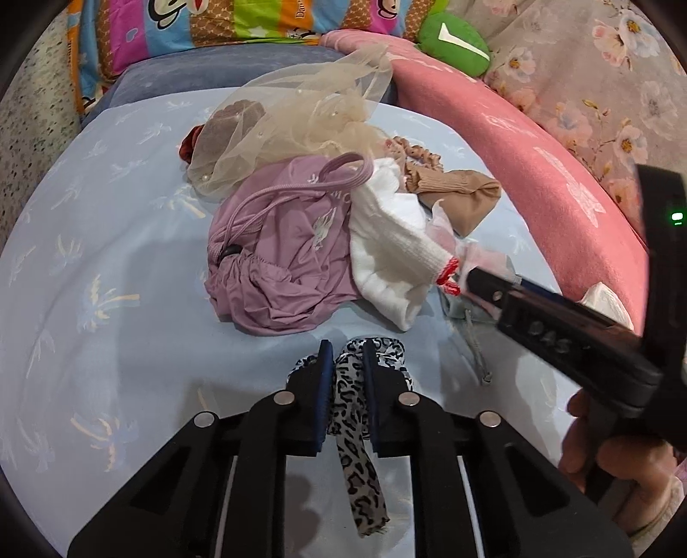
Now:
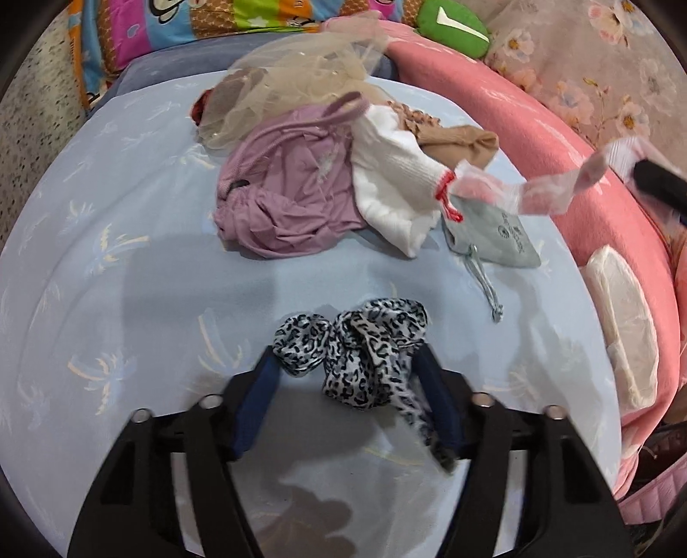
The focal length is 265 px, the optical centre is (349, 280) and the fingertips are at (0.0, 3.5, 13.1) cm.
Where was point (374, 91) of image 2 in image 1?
[374, 135]
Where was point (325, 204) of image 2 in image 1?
[321, 274]
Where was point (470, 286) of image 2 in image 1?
[460, 352]
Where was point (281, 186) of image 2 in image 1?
[274, 251]
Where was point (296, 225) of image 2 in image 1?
[290, 303]
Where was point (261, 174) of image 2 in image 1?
[254, 234]
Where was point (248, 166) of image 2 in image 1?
[241, 229]
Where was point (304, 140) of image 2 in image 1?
[300, 201]
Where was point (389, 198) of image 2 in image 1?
[387, 270]
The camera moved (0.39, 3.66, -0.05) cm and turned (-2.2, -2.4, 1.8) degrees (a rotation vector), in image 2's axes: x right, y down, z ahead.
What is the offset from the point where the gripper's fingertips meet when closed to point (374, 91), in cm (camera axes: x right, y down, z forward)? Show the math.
Same point in image 1: (374, 135)
Lens distortion: too large to triangulate
Depth: about 17.7 cm
Right of the camera: about 2.0 cm
Down from the camera: about -15.7 cm
Offset = (right, down, depth) - fingertips = (2.0, -15.7, 17.7) - (0.0, 3.5, 13.1) = (2.0, -19.2, 4.6) cm
Is that point where the fingertips would close? no
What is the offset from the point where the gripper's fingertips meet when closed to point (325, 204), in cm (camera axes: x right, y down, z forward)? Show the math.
Same point in image 1: (321, 274)
Lens distortion: small
With the camera's turn undone = (321, 274) rotated by (2.2, 2.4, -1.8) degrees = (332, 265)
Parallax in y = 265 - 204 = 61 px
Pixels from centre = 265 - 280 = -15 px
Depth = (focal length * move down - pixels from centre * move ahead) / parallax = (265 * 3.66 - (-15) * (-0.05)) / 61 = (969.9 - 0.75) / 61 = 969.15 / 61 = 15.9 cm
Right of the camera: about -1.5 cm
Down from the camera: about -4.8 cm
Offset = (right, down, depth) - fingertips = (-1.5, -4.8, 15.9) - (0.0, 3.5, 13.1) = (-1.5, -8.3, 2.8) cm
Is that point where the fingertips would close? no
